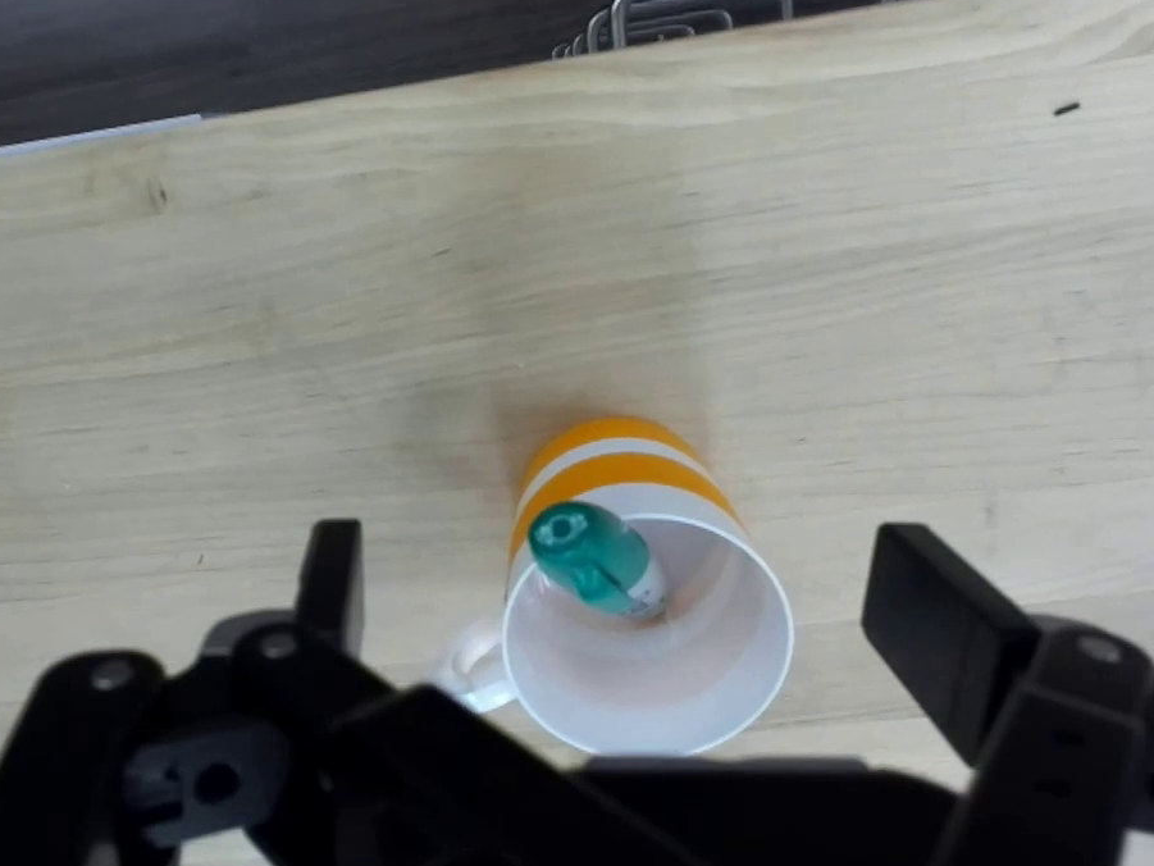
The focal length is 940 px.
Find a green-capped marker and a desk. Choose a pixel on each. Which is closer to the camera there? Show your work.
Green-capped marker: at (596, 561), depth: about 18.9 cm
Desk: at (65, 442), depth: about 31.8 cm
Compare the depths: 18.9 < 31.8
Closer: green-capped marker
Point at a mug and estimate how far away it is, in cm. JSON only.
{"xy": [712, 641], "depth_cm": 27.2}
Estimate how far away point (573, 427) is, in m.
0.305
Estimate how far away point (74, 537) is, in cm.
33.1
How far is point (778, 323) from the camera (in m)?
0.288
